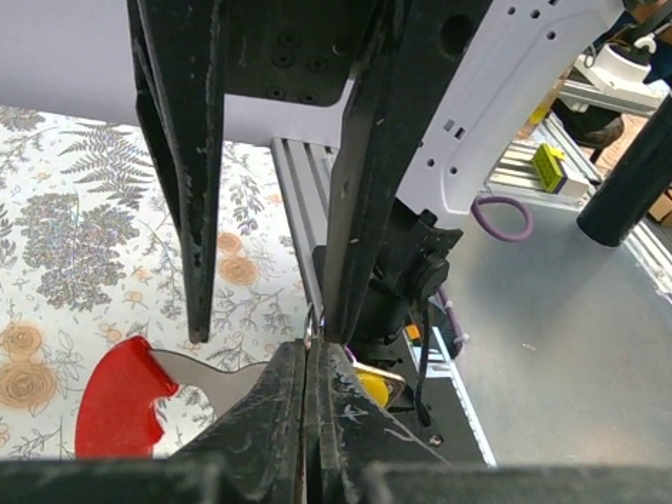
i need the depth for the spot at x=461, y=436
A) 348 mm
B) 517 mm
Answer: B
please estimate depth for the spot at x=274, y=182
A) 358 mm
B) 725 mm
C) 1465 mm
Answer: B
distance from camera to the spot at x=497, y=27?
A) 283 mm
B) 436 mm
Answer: B
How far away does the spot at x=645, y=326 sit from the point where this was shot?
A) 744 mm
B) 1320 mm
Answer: A
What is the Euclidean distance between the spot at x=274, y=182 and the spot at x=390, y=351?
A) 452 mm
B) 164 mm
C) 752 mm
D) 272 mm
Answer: D
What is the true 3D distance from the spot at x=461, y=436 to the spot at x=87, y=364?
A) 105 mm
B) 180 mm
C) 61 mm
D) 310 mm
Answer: D
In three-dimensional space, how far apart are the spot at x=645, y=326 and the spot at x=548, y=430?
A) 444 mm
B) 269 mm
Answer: B
